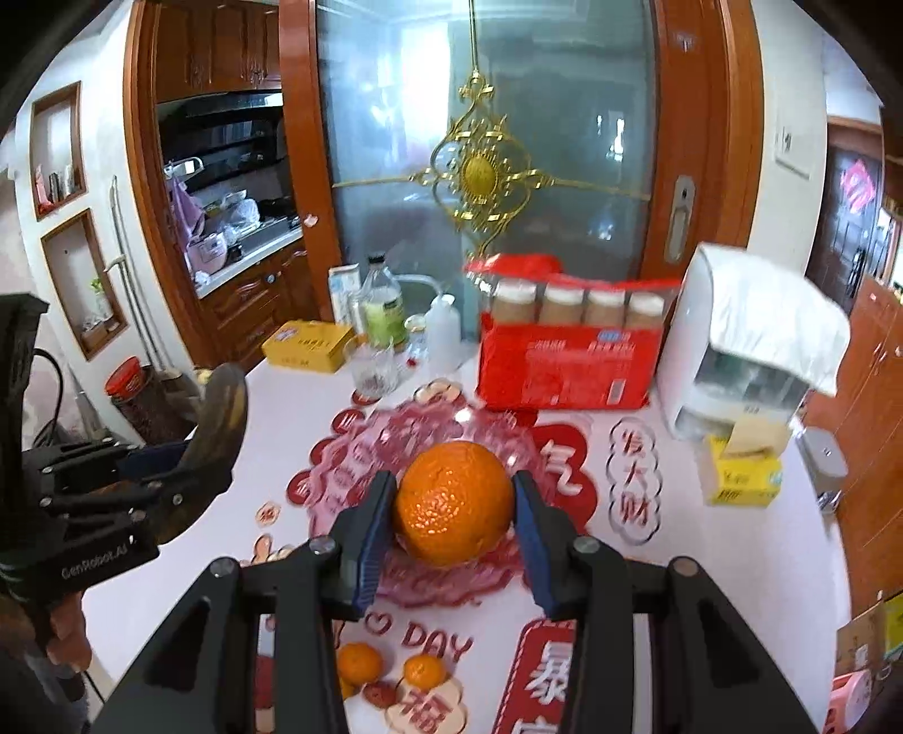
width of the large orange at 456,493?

~4.0 centimetres.

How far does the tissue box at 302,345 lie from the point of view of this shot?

~63.4 centimetres.

